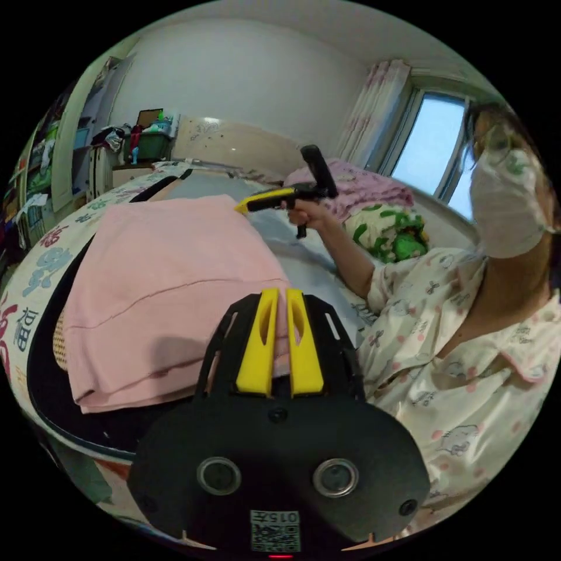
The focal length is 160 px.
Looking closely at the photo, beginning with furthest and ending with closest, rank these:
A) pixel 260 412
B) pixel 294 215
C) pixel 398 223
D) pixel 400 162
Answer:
pixel 400 162
pixel 398 223
pixel 294 215
pixel 260 412

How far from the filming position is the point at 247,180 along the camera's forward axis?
1502 mm

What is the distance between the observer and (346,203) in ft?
3.14

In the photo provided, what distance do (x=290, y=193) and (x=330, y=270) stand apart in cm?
28.4

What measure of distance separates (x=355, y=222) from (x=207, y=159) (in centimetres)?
213.9

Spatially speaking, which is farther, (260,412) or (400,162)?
(400,162)

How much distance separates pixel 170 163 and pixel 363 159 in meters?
2.29

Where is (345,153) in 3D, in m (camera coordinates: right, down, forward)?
(0.855, -1.773, 1.685)

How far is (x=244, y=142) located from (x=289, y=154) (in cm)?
69.6

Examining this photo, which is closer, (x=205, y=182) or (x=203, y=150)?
(x=205, y=182)

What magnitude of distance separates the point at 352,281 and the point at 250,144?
246.1 cm

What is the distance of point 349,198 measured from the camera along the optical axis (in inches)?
37.98

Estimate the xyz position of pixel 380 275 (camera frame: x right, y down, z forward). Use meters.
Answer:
(0.268, -0.028, 0.399)

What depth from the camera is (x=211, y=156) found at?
1.71 meters

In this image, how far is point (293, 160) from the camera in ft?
6.84

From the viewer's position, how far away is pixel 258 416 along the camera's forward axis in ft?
0.15

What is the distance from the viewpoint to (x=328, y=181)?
29.1 centimetres

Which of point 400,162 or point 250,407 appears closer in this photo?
point 250,407

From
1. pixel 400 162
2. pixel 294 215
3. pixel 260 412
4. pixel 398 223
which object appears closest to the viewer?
pixel 260 412

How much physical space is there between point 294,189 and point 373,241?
0.72 m

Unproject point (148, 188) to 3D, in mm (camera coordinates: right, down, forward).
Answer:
(-654, -478, 556)

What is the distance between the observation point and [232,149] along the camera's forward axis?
174.4 centimetres

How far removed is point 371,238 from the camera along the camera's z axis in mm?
834
